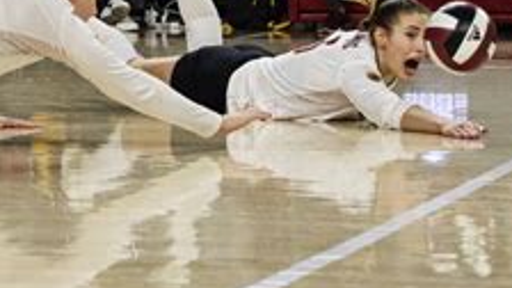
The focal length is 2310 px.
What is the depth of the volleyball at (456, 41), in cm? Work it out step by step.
Edge pixels: (460, 0), (460, 73)
True size ≈ 28.4 cm
Apparent size = 73 - 0 = 73 px
Depth = focal length · true size / apparent size = 2310 · 28.4 / 73 = 898.7 cm
